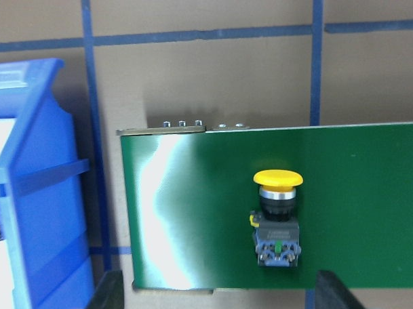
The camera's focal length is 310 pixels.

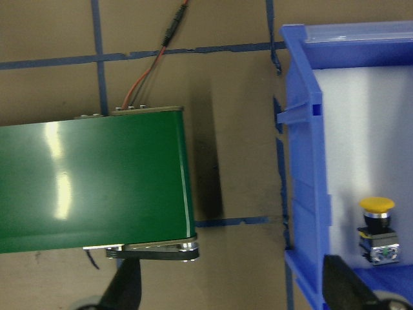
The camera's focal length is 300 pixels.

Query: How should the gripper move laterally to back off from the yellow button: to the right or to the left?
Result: left
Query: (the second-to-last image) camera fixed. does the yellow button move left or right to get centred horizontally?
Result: left
